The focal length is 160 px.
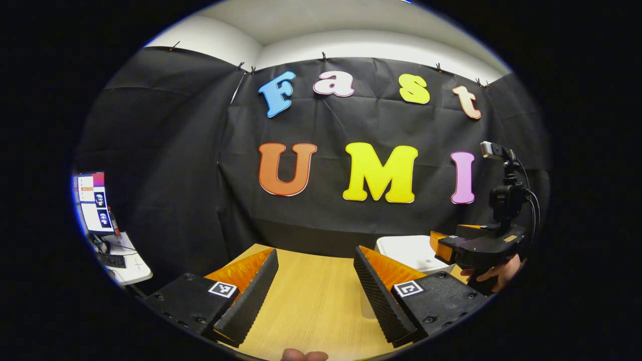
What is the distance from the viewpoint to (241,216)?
0.815 meters

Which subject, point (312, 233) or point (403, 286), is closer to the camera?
point (403, 286)

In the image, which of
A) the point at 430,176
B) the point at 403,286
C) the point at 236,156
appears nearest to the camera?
the point at 403,286

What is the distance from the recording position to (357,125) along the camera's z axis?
765mm

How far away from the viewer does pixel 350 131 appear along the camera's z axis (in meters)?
0.770

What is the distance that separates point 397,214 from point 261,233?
2.413ft

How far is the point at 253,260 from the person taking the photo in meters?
0.108

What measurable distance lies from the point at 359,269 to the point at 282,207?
71.9cm

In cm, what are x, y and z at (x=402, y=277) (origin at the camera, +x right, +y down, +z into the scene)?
(5.4, 7.2, 7.9)

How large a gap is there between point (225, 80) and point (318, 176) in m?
0.968

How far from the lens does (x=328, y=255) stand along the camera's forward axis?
0.762m

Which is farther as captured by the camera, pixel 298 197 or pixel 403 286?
pixel 298 197

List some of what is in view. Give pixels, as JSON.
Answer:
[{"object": "white side table", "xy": [128, 260]}, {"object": "monitor", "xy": [92, 200]}, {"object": "bin", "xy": [409, 250]}]

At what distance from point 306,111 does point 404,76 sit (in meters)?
0.708

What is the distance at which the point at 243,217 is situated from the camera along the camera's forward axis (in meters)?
0.817

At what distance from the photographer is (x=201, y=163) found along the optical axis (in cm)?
67.0

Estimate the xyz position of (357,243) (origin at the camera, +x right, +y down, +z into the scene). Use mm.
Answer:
(186, 353, 743)

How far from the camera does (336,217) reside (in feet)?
2.488
